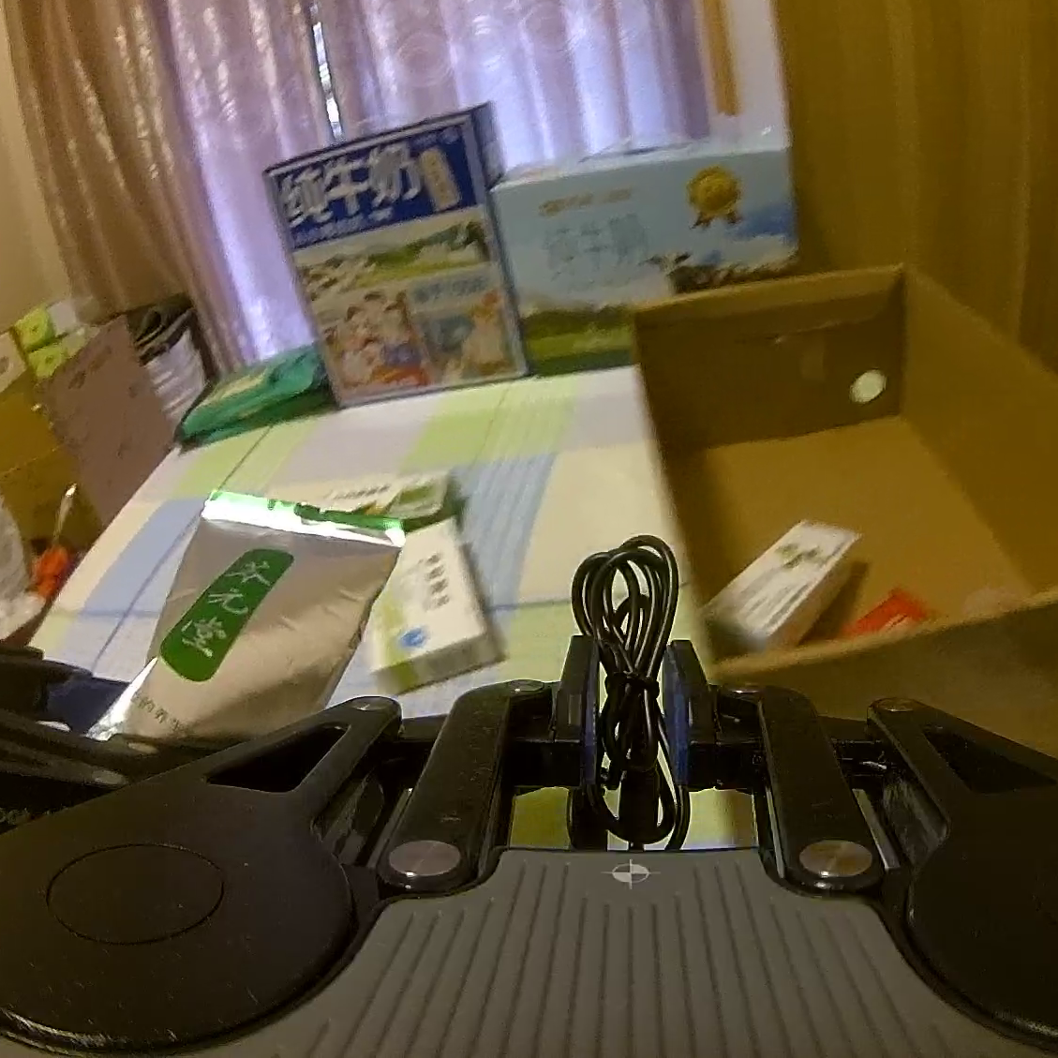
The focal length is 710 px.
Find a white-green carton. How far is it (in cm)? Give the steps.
Location: (785, 579)
Opposite edges: (760, 553), (819, 617)
Size in pixels = √((819 − 760)² + (617 − 553)²) = 87 px
Actual size ≈ 4.7 cm
Depth = focal length × actual size ÷ size in pixels = 710 × 4.7 ÷ 87 = 38.4 cm
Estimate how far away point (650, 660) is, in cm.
13.4
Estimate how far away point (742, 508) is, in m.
0.486
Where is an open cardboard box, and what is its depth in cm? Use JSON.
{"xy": [958, 637], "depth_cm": 20.8}
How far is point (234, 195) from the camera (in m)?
1.434
